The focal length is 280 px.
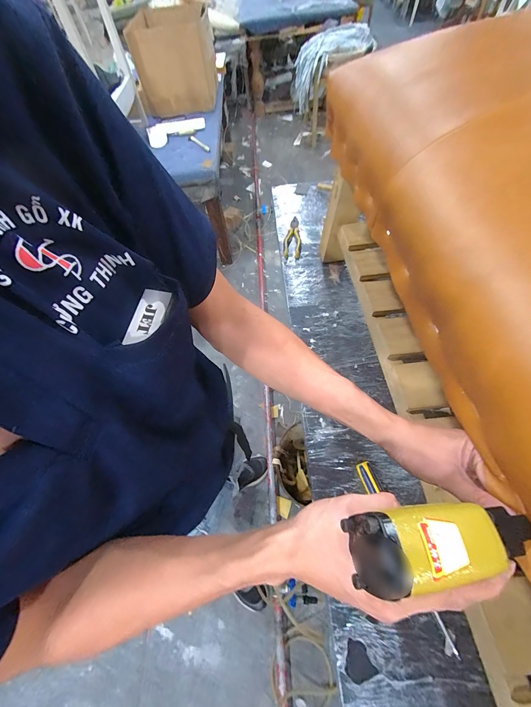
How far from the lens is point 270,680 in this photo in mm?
907

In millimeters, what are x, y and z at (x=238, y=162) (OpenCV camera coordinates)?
(-228, -1637, 2368)

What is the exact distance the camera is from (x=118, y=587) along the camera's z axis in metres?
0.236

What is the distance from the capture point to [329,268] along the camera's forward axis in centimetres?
84.7

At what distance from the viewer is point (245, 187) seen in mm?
2256

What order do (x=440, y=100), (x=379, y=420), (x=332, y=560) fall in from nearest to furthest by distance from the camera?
(x=332, y=560) < (x=379, y=420) < (x=440, y=100)

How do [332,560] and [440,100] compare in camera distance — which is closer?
[332,560]

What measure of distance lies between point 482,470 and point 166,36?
222.5 centimetres

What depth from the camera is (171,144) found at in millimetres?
1457

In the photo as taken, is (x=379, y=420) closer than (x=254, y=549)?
No

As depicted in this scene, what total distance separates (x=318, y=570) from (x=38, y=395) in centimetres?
22.7

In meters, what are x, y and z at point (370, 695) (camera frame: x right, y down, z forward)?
(0.155, 0.504, 0.408)

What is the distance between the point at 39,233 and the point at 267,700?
1390 millimetres

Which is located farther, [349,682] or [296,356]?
[349,682]

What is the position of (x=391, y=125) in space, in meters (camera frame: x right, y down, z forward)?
(0.199, -0.361, 0.438)

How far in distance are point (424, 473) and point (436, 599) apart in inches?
4.10

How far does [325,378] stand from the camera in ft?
1.073

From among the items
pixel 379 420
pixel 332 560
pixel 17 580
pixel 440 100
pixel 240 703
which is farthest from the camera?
pixel 240 703

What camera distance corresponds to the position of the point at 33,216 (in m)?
0.152

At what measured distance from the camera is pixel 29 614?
0.220m

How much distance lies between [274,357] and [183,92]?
78.04 inches

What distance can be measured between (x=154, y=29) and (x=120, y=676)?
2.825 meters

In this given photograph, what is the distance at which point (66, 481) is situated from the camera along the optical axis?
0.178m
